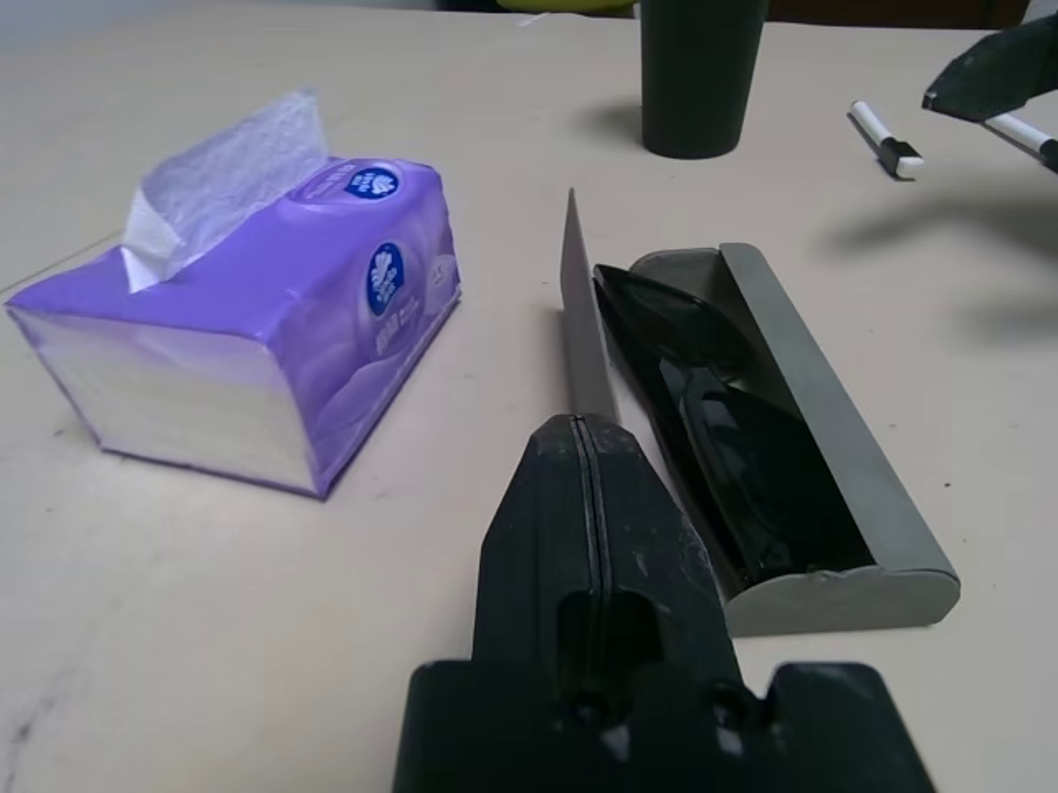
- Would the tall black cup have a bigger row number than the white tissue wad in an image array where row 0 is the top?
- No.
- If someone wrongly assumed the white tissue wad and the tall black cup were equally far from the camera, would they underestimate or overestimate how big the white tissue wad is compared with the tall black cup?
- Overestimate.
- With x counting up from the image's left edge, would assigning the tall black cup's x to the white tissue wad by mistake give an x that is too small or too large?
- Too large.
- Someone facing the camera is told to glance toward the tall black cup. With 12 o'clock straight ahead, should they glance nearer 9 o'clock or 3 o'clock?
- 9 o'clock.
